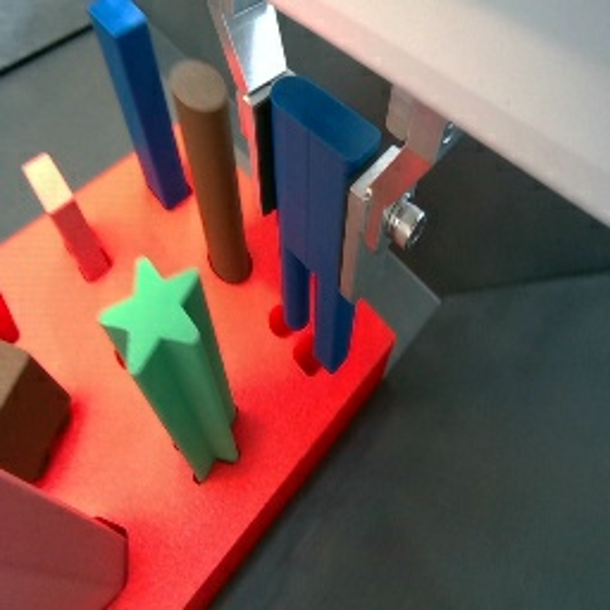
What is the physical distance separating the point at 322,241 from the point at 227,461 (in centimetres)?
11.3

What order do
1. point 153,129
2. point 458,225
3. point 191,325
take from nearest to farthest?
point 191,325
point 153,129
point 458,225

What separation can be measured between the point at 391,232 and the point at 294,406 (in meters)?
0.12

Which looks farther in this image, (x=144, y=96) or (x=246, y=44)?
(x=144, y=96)

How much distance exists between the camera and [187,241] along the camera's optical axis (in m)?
0.27

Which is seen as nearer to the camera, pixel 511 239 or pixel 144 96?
pixel 144 96

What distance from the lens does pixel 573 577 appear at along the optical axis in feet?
0.40

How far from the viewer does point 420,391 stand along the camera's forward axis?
0.23 meters

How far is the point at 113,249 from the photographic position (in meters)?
0.26

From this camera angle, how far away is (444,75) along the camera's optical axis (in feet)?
0.23

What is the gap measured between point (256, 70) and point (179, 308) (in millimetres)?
66

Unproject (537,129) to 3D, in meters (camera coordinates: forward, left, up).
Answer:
(0.063, -0.041, 0.023)

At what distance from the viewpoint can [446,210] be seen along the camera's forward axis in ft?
0.90

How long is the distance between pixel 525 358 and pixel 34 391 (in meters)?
0.25

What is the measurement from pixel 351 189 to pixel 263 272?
14.8 centimetres

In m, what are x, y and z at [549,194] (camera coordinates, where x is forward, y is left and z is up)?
(0.223, -0.152, 0.050)

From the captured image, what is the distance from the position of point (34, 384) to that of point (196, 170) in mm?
112

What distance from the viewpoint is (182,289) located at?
127 mm

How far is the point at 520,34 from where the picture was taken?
0.06 metres

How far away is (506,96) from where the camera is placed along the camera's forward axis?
0.212 feet

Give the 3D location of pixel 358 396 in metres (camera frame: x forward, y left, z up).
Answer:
(0.238, -0.039, -0.044)

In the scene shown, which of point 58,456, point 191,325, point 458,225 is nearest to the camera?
point 191,325

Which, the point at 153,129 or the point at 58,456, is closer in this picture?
the point at 58,456
